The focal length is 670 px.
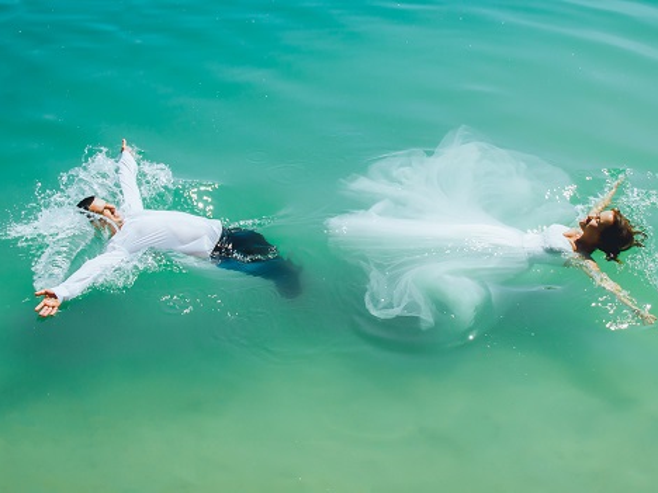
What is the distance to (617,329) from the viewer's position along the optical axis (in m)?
6.59

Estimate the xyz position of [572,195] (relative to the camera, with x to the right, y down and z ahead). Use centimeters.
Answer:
(280, -58, 772)

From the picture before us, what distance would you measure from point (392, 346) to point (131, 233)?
2699 mm

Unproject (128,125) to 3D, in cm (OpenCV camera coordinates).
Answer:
(-268, -162, 894)

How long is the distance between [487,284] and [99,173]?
474cm

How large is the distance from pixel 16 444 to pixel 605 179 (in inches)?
272

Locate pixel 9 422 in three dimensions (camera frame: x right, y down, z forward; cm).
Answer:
(-290, 159, 604)

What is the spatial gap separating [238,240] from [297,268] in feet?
2.23

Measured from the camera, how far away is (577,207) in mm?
7500

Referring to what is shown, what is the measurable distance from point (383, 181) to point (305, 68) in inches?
126

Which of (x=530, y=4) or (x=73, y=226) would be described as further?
(x=530, y=4)

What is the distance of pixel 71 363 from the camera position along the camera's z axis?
642 centimetres

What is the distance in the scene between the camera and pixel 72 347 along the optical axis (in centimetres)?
653

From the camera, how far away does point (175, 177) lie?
8.08 m

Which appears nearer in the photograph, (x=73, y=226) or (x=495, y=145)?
(x=73, y=226)

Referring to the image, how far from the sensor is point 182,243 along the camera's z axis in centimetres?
645

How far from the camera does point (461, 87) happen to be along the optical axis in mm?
9704

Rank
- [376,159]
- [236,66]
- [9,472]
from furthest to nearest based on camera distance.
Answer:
[236,66] → [376,159] → [9,472]

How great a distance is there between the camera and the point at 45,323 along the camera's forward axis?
6722mm

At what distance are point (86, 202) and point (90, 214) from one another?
0.11 m

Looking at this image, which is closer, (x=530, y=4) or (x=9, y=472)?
(x=9, y=472)

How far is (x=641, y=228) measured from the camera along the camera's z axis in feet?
24.4

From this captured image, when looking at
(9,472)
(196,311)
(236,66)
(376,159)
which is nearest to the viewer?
(9,472)
